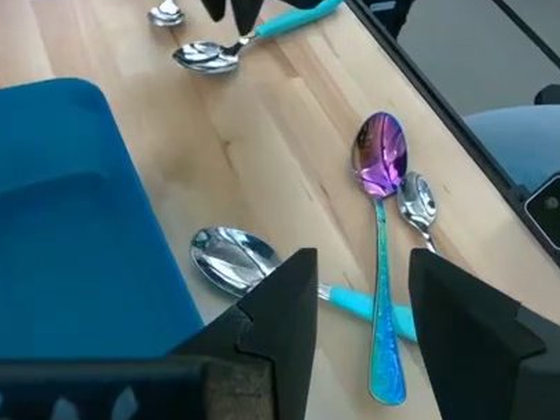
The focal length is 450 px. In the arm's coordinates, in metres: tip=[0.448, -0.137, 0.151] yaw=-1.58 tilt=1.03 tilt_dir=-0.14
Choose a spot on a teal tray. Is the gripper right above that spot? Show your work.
Teal tray: at (4, 198)
Where the gripper would land: (282, 405)
Error right in the image: about -0.169 m
Error up in the image: about 0.099 m
Image right, in the arm's axes = (cos(yaw), sin(yaw)) = (cos(-1.58), sin(-1.58)) = (-0.009, -1.000)
Image up, in the arm's axes = (-sin(yaw), cos(yaw)) = (1.000, -0.009)
Move = error right * image right + error up * image up = -0.169 * (-0.009, -1.000) + 0.099 * (1.000, -0.009) = (0.101, 0.168) m
Target = tip + move = (0.448, -0.137) + (0.101, 0.168) = (0.549, 0.031) m
Distance to move = sqrt(0.101^2 + 0.168^2) = 0.196 m
Lined up (within 0.02 m)? 0.196 >= 0.02, so no
